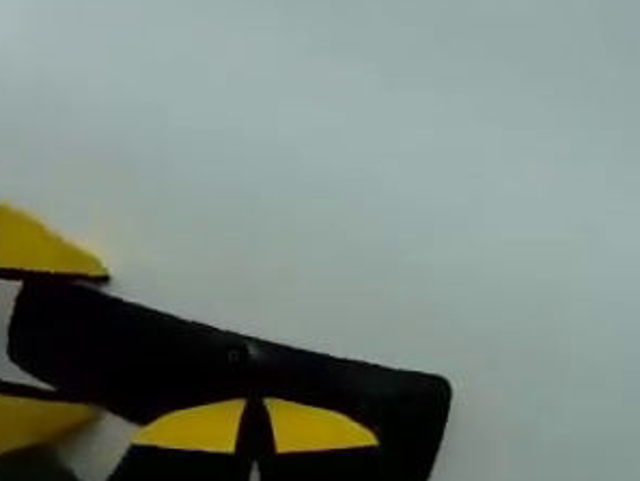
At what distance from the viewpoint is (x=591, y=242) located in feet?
0.469

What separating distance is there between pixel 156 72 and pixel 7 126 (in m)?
0.079

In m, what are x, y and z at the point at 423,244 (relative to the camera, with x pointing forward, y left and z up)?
(0.147, -0.034, -0.002)

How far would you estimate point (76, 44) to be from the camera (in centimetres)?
17.7

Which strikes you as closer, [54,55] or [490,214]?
[490,214]

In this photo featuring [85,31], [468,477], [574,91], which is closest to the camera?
[468,477]

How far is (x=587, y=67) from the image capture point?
159 mm

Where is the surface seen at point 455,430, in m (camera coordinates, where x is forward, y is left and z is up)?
(0.132, -0.044, -0.061)

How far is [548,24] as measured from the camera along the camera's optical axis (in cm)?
16.4

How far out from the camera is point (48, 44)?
179 millimetres

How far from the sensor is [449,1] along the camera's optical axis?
0.169 metres

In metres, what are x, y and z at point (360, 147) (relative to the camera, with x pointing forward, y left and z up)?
(0.156, -0.015, 0.032)

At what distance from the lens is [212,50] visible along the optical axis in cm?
17.0

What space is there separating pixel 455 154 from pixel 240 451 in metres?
0.119

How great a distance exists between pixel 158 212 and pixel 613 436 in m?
0.185

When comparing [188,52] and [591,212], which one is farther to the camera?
[188,52]

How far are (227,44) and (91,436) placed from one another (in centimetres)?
16.1

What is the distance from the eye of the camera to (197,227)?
0.500 feet

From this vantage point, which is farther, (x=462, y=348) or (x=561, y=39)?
(x=561, y=39)

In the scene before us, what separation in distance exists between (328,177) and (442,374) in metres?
0.075

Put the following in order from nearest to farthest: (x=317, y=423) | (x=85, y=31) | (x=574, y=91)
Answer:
(x=317, y=423)
(x=574, y=91)
(x=85, y=31)

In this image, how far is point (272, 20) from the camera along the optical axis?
17.1 centimetres

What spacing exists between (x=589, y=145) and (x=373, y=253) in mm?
96
